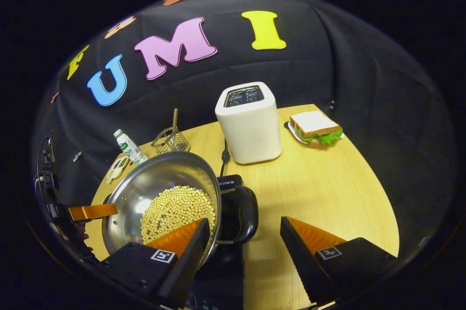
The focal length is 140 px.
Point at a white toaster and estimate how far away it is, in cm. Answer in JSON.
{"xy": [249, 123], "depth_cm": 26.6}
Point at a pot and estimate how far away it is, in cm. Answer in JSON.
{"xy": [167, 205], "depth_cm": 24.9}
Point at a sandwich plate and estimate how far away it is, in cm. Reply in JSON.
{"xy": [315, 129], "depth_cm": 30.4}
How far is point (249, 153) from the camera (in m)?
0.329
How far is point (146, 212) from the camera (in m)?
0.245
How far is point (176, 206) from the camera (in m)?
0.242
